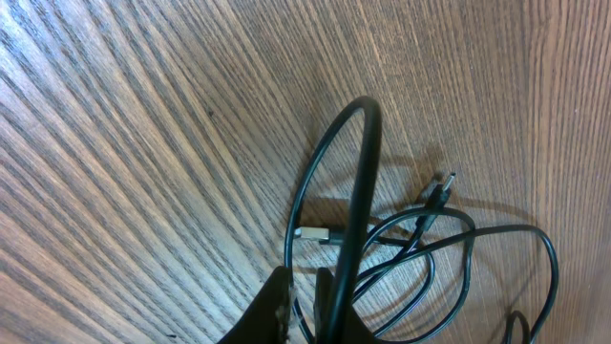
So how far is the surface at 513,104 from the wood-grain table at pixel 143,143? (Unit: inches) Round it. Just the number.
6

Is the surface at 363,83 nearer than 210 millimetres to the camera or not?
yes

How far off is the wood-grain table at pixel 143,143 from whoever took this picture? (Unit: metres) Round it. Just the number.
0.10

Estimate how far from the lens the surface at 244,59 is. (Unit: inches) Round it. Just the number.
4

